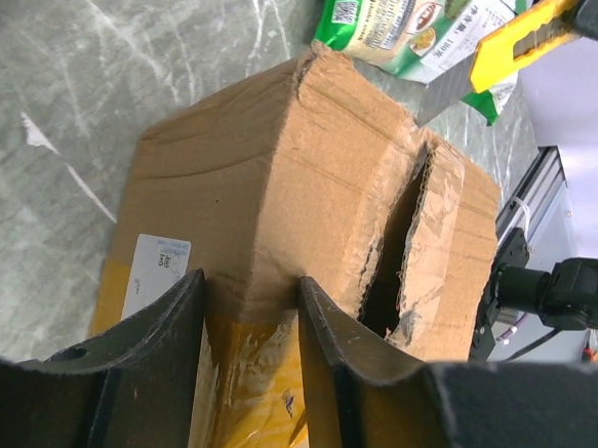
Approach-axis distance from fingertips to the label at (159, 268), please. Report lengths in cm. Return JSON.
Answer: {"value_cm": 2.5}
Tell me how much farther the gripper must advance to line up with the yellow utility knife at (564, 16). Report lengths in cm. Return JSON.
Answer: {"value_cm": 8.9}
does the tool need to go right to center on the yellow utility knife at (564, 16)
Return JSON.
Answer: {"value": true}
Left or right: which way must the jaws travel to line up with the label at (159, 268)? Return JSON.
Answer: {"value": "left"}
